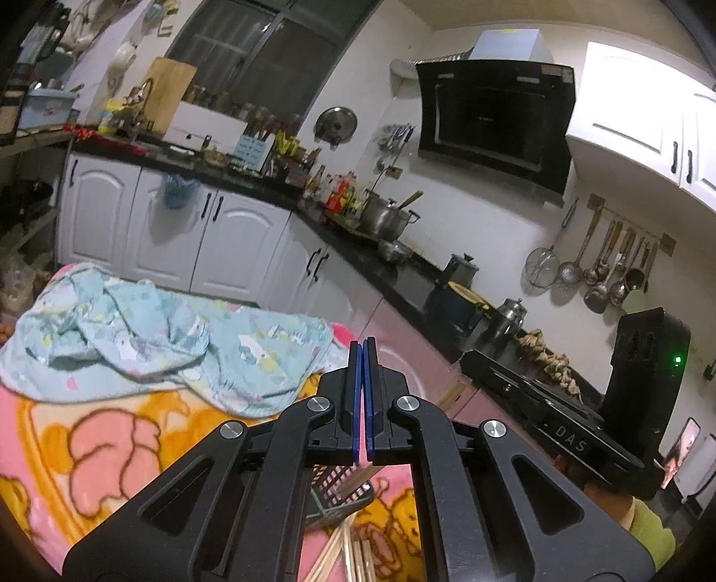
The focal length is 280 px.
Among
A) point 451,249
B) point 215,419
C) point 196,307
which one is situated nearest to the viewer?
point 215,419

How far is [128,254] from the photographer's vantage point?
1013 mm

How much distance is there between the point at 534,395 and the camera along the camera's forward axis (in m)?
0.121

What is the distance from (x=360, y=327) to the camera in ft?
2.847

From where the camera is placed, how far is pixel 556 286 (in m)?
0.879

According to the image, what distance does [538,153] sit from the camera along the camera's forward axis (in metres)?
0.845

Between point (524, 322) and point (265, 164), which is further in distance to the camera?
point (265, 164)

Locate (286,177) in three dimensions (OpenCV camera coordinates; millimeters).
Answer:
(-472, -706, 1683)

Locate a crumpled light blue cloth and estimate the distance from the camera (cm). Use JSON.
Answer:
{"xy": [156, 340], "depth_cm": 33.8}

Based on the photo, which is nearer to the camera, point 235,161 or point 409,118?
point 235,161

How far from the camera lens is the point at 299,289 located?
1.211 metres

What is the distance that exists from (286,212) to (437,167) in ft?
2.899

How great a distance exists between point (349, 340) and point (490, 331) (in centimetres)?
47.4

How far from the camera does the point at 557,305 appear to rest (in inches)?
34.23

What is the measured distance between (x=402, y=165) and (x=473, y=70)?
2.701 ft

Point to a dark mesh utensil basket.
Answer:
(344, 501)

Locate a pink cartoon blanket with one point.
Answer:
(112, 447)

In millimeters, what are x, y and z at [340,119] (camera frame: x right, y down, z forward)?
(-124, -1168, 1700)

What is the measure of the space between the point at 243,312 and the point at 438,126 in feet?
4.358

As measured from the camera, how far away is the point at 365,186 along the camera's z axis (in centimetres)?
185.2
